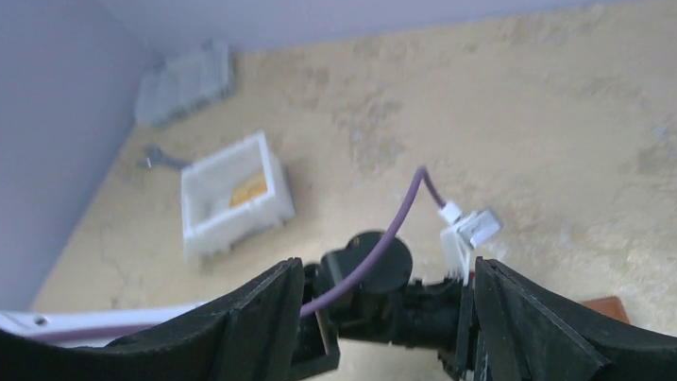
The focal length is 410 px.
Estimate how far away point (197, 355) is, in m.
0.066
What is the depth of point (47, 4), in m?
0.744
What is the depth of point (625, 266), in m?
0.439
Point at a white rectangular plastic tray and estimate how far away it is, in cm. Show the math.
Pixel: (218, 224)
Edges: (182, 219), (284, 171)
Size in pixels = √((284 - 182)² + (219 - 171)²) = 113 px
Actual size ≈ 16.1 cm
Depth = focal length · actual size / size in pixels = 410 · 16.1 / 113 = 58.4 cm
